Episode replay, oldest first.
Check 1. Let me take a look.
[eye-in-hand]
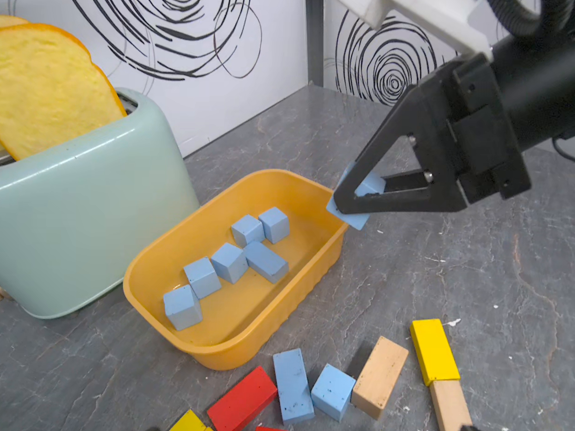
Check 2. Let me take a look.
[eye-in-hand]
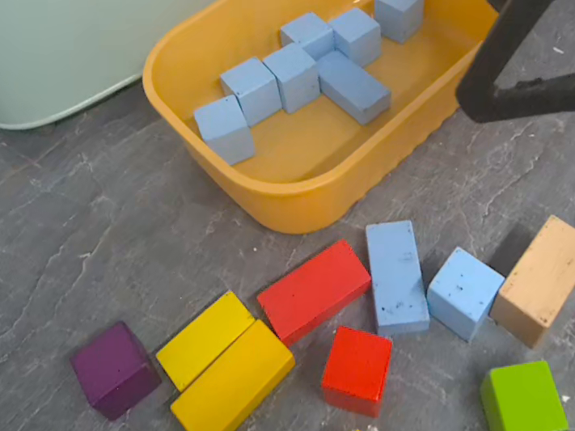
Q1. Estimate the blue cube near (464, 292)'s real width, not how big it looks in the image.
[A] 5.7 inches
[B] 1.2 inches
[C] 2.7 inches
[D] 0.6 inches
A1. B

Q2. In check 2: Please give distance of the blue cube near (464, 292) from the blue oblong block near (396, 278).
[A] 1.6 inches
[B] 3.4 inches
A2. A

